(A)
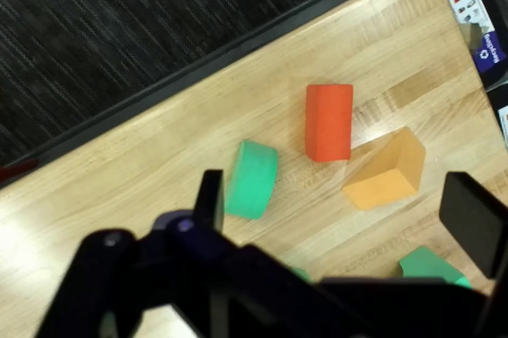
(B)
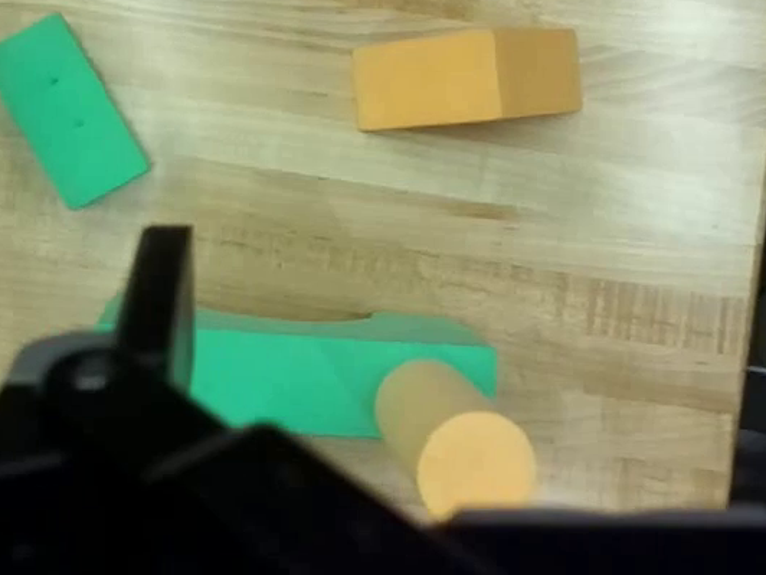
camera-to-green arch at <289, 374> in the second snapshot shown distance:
392 mm
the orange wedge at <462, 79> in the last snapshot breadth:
38 mm
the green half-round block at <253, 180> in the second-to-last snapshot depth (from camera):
381 mm
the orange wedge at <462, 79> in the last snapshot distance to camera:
433 mm
